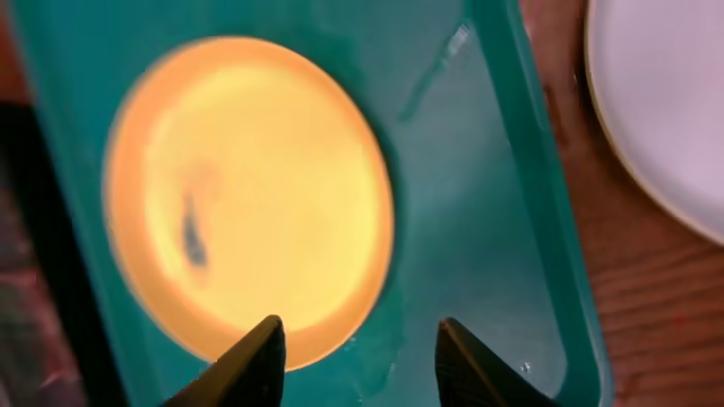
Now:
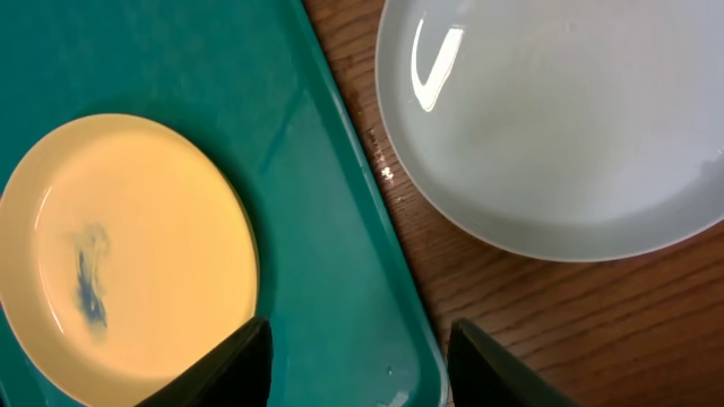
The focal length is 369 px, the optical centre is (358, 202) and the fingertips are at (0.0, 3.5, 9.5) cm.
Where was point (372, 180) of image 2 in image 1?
[554, 150]
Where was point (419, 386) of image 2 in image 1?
[564, 384]
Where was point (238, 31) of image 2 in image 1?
out of view
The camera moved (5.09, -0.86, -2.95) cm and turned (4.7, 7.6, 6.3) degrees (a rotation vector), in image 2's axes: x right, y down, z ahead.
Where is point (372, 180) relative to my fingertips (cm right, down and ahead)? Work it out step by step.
Same point in image 1: (554, 150)
Lens distortion: small
With the camera's turn undone = (554, 150) rotated by (-4.7, -7.6, -6.3) degrees = (489, 165)
Disparity in x = 489 - 372 = 117 px
Pixels from centre = 489 - 358 = 131 px
Depth = (focal length × move right - pixels from centre × move ahead) / disparity = (369 × 5.09 - 131 × (-2.95)) / 117 = (1878.21 - (-386.45)) / 117 = 2264.66 / 117 = 19.4 cm
Right of the camera = (x - centre x) × depth / focal length = (372 - 358) × 19.4 / 369 = 0.7 cm
Down from the camera = (y - centre y) × depth / focal length = (180 - 202) × 19.4 / 369 = -1.2 cm
From the fingertips = (right, down, depth) - fingertips = (0.7, -1.2, 19.4) - (0.0, 3.5, 9.5) = (0.7, -4.7, 9.9) cm
Would the fingertips close on that exact spot? no
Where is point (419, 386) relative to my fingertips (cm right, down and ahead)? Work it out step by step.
Same point in image 1: (564, 384)
Lens distortion: small
With the camera's turn undone = (564, 384) rotated by (-4.7, -7.6, -6.3) degrees = (530, 389)
Disparity in x = 530 - 419 = 111 px
Pixels from centre = 530 - 358 = 172 px
Depth = (focal length × move right - pixels from centre × move ahead) / disparity = (369 × 5.09 - 172 × (-2.95)) / 111 = (1878.21 - (-507.4)) / 111 = 2385.61 / 111 = 21.5 cm
Right of the camera = (x - centre x) × depth / focal length = (419 - 358) × 21.5 / 369 = 3.6 cm
Down from the camera = (y - centre y) × depth / focal length = (386 - 202) × 21.5 / 369 = 10.7 cm
From the fingertips = (right, down, depth) - fingertips = (3.6, 10.7, 21.5) - (0.0, 3.5, 9.5) = (3.6, 7.2, 12.0) cm
Would the fingertips close on that exact spot? no
